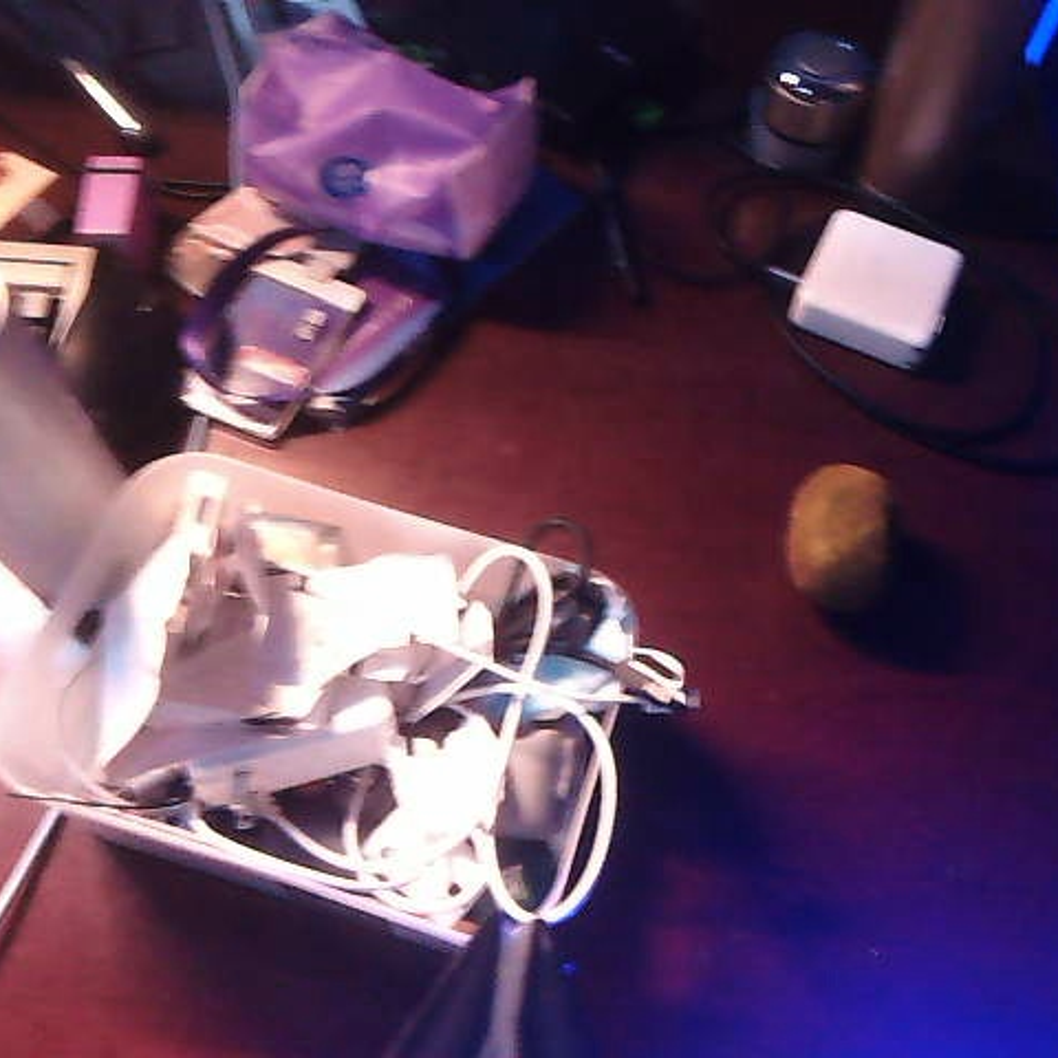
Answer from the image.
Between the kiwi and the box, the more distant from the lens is the kiwi.
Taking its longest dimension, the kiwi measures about three inches.
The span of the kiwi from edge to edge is two inches.
